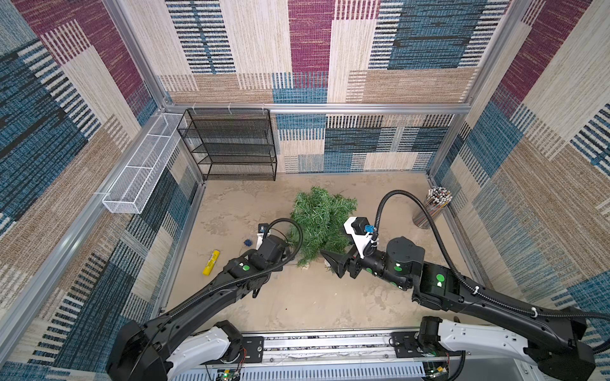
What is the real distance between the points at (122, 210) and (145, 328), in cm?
40.2
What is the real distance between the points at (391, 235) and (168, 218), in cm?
92.3
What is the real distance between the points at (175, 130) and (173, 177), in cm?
25.2
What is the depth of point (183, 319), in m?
0.449
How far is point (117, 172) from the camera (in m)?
0.698
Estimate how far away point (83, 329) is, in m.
0.610
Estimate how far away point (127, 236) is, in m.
0.765
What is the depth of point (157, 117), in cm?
89.3
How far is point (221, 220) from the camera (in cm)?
107.0
